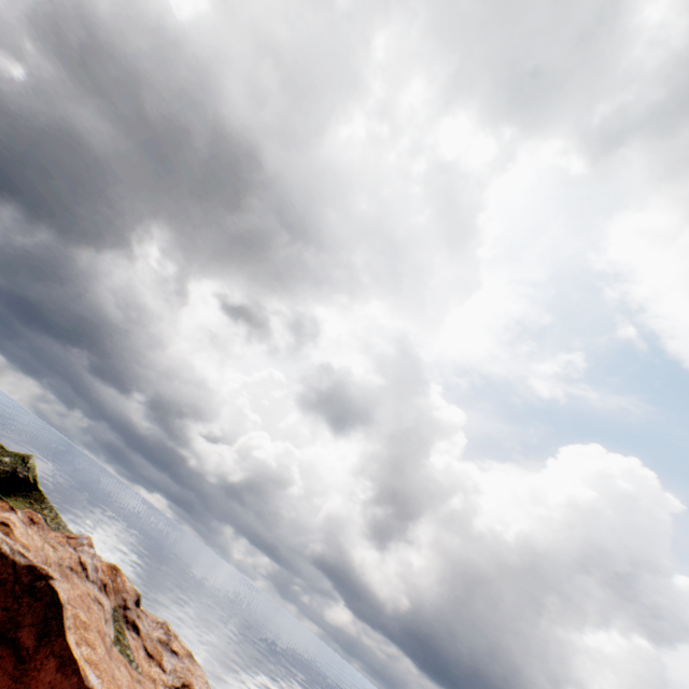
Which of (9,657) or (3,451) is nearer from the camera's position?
(9,657)

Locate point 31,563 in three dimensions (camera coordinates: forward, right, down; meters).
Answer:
(24.89, -22.60, 15.83)

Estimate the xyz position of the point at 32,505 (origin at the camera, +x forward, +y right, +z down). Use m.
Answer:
(39.88, -36.07, 18.63)

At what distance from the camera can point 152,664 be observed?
1462 inches

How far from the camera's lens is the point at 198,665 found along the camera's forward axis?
4359 centimetres

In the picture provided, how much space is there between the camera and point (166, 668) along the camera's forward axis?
1522 inches

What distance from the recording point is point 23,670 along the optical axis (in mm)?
21453

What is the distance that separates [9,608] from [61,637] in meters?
4.01

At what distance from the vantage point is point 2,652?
21.6m

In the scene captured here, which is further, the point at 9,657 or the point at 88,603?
the point at 88,603

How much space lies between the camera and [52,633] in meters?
23.0

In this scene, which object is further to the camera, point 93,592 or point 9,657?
point 93,592

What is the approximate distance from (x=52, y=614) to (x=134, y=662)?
1748 cm

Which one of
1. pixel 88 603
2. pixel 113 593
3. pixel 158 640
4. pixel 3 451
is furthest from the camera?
pixel 3 451

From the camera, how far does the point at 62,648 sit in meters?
22.7

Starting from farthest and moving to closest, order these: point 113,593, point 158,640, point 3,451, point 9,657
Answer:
point 3,451 → point 158,640 → point 113,593 → point 9,657

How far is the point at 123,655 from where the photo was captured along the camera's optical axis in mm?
34000

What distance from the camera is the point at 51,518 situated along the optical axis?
131 feet

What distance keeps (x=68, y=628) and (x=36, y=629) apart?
1.82 metres

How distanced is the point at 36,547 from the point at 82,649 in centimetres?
961

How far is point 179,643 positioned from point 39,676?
27306 mm

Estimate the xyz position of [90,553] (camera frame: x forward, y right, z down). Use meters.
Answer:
(35.09, -25.83, 21.33)

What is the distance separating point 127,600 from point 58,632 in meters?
18.7
